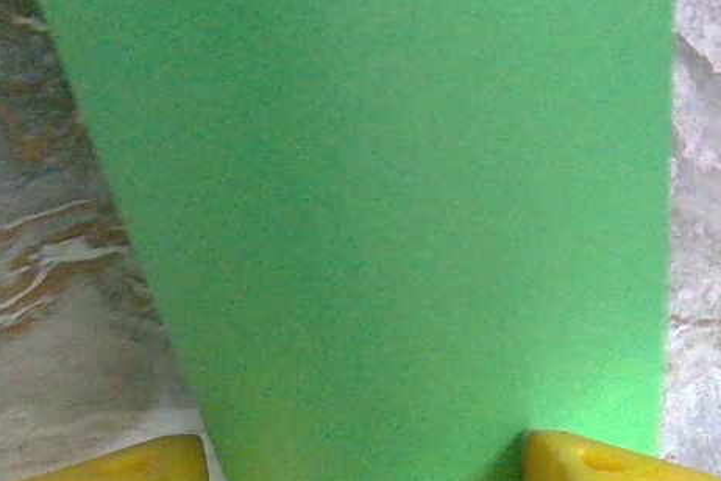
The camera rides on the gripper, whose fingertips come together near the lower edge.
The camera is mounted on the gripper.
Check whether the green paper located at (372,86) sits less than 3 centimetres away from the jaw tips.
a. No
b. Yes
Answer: a
